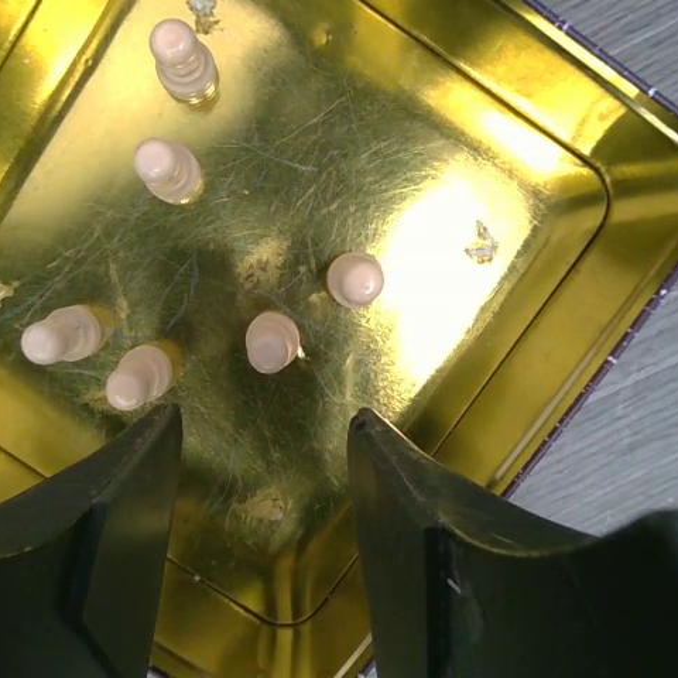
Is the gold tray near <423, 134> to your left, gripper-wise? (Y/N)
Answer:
N
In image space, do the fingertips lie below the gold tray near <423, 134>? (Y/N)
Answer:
Y
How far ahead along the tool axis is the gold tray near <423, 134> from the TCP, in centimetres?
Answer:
roughly 7.4 cm
